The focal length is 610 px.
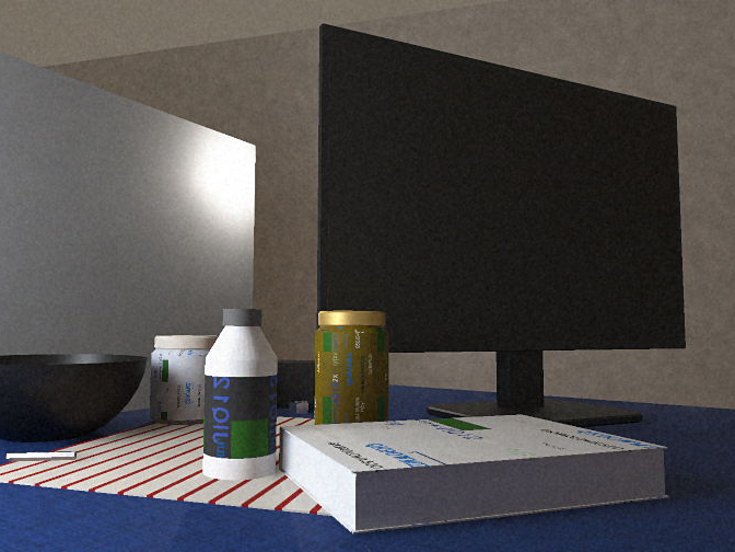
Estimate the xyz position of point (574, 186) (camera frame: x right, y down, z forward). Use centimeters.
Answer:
(27.6, -11.9, 83.5)

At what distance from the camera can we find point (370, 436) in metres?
0.435

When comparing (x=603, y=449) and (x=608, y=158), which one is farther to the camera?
(x=608, y=158)

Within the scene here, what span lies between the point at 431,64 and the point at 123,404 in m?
0.518

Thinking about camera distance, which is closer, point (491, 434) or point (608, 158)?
point (491, 434)

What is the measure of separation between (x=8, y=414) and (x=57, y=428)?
0.044 m

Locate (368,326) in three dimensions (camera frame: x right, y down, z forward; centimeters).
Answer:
(0.0, 4.7, 56.4)

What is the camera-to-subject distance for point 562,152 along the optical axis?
829 mm

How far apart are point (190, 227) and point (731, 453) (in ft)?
3.210

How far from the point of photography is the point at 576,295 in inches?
32.41

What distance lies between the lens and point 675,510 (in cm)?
39.1

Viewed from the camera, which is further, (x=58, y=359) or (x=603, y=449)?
(x=58, y=359)

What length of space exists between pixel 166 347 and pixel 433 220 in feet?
1.111

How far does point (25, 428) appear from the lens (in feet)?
1.731

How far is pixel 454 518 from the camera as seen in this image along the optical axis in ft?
1.159

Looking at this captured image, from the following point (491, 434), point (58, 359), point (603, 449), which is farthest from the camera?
point (58, 359)

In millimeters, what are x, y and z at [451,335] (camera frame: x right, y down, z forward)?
(97, 70, 722)

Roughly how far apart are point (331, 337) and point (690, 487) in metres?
0.299

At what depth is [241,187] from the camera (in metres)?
1.353

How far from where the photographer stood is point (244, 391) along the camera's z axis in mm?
438

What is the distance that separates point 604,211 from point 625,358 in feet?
6.781

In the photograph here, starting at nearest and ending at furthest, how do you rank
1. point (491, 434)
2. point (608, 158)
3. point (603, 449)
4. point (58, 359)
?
point (603, 449) → point (491, 434) → point (58, 359) → point (608, 158)

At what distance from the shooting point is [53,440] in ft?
1.821
